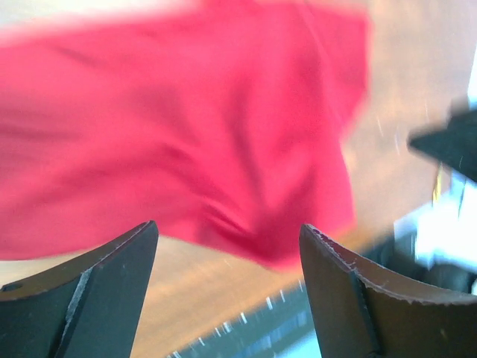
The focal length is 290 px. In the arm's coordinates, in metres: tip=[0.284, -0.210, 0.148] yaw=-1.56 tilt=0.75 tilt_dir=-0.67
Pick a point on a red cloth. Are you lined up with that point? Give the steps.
Red cloth: pixel (199, 123)
Going straight down, the gripper lands at: (154, 171)
Gap right in the image: about 0.044 m
Gap up in the image: about 0.042 m
Image right, in the arm's axes = (cos(yaw), sin(yaw)) = (cos(-1.56), sin(-1.56)) = (0.011, -1.000)
Image up, in the arm's axes = (-sin(yaw), cos(yaw)) = (1.000, 0.011)
Move = gap right * image right + gap up * image up = 0.044 * (0.011, -1.000) + 0.042 * (1.000, 0.011) = (0.042, -0.044) m
New position = tip + move = (0.284, -0.210) + (0.042, -0.044) = (0.326, -0.254) m
Length of the move = sqrt(0.042^2 + (-0.044)^2) = 0.061 m
Lined up (within 0.02 m)? 0.061 >= 0.02, so no
